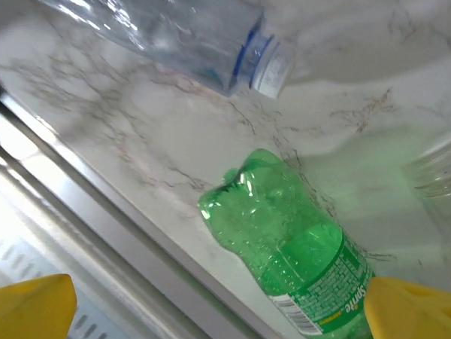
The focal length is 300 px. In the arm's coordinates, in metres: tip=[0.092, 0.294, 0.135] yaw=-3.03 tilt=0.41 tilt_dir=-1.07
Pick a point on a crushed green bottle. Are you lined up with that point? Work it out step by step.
Crushed green bottle: at (294, 250)
Spot straight below the gripper: (242, 237)
Offset right in the image ≈ 0.028 m
Offset up in the image ≈ -0.006 m
Image right, in the arm's axes = (cos(yaw), sin(yaw)) = (cos(-3.03), sin(-3.03)) = (-0.994, -0.111)
Image up, in the arm's axes = (-sin(yaw), cos(yaw)) = (0.111, -0.994)
Move = offset right * image right + offset up * image up = 0.028 * (-0.994, -0.111) + (-0.006) * (0.111, -0.994) = (-0.028, 0.003) m
New position = tip + move = (0.092, 0.294) + (-0.028, 0.003) = (0.064, 0.297) m
Length of the move = sqrt((-0.028)^2 + 0.003^2) = 0.028 m
Lined up (within 0.02 m)? 0.028 >= 0.02, so no
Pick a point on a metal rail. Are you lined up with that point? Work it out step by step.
Metal rail: at (76, 197)
Spot straight below the gripper: (242, 237)
Offset right in the image ≈ -0.141 m
Offset up in the image ≈ 0.013 m
Image right, in the arm's axes = (cos(yaw), sin(yaw)) = (cos(-3.03), sin(-3.03)) = (-0.994, -0.111)
Image up, in the arm's axes = (-sin(yaw), cos(yaw)) = (0.111, -0.994)
Move = offset right * image right + offset up * image up = -0.141 * (-0.994, -0.111) + 0.013 * (0.111, -0.994) = (0.142, 0.003) m
New position = tip + move = (0.092, 0.294) + (0.142, 0.003) = (0.234, 0.297) m
Length of the move = sqrt(0.142^2 + 0.003^2) = 0.142 m
Lined up (within 0.02 m)? 0.142 >= 0.02, so no
